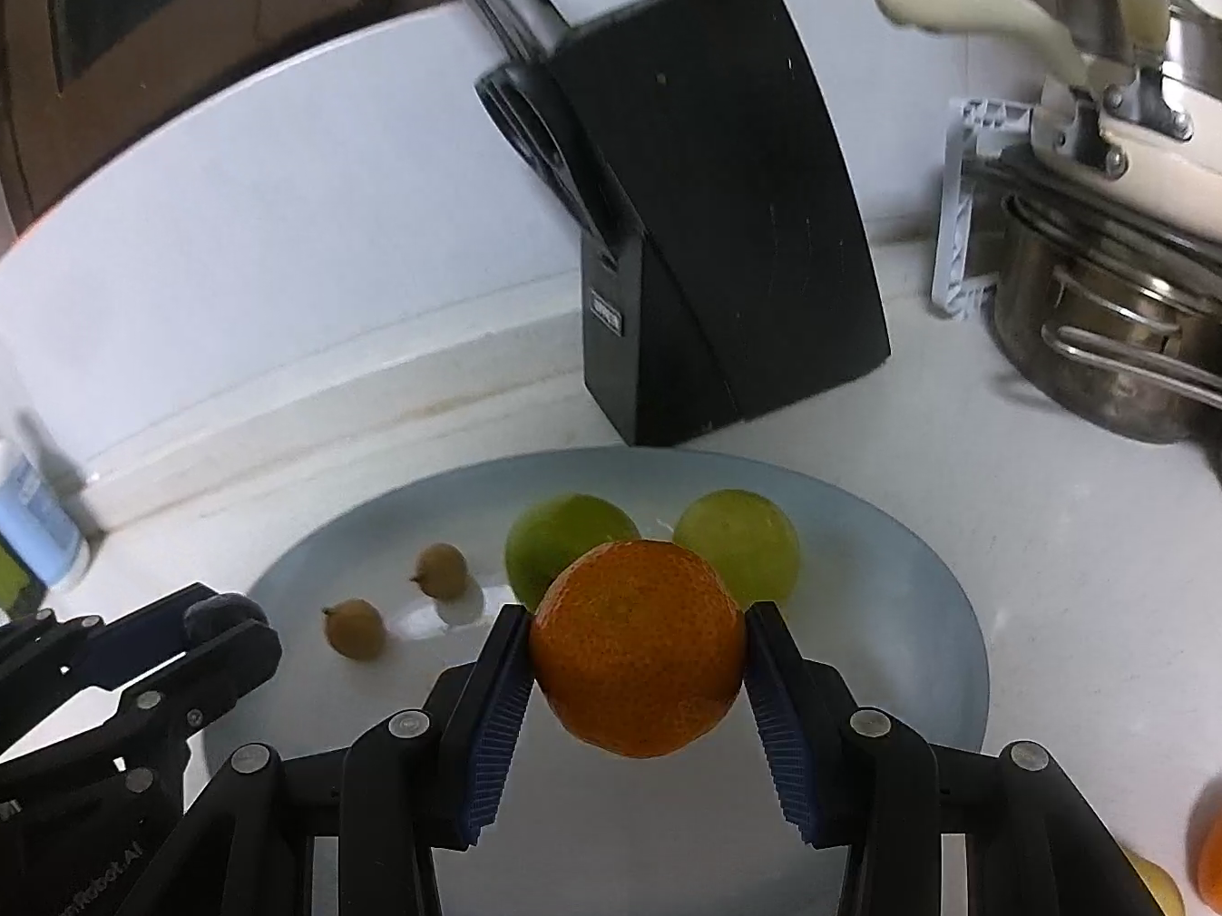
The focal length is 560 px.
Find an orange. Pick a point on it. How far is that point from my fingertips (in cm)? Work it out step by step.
Where the fingertips would meet: at (641, 623), depth ≈ 12.9 cm
Orange: at (636, 641), depth ≈ 9.8 cm
Forward = object depth − fingertip depth = 9.8 − 12.9 = -3.1 cm
Right of the fingertips ≈ -0.1 cm
Down from the fingertips ≈ -0.5 cm
Total distance = √(forward² + right² + down²) = √((-3.1)² + (-0.1)² + (-0.5)²) = 3.1 cm
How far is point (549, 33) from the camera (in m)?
0.156
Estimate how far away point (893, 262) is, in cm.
38.1
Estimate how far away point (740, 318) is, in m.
0.258
